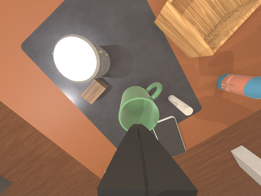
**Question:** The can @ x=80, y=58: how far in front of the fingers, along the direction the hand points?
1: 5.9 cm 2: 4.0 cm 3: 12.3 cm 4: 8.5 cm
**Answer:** 2

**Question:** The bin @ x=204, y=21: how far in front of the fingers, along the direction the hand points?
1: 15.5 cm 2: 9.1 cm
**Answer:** 1

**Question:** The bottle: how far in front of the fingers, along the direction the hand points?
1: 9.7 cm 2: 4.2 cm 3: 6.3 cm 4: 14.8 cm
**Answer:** 1

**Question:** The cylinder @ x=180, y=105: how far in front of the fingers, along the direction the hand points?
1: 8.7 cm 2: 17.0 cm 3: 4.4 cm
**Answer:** 1

